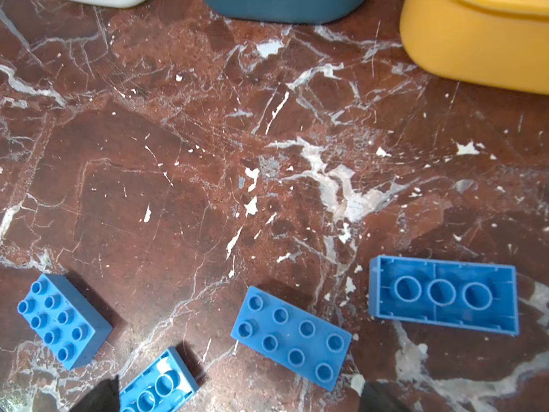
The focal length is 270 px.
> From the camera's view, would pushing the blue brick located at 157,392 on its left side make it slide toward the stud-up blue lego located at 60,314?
no
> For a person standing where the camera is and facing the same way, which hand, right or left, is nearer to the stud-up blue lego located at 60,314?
left
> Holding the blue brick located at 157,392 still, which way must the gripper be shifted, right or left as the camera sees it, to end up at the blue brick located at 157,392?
left
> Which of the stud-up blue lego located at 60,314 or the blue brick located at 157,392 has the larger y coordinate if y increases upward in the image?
the stud-up blue lego
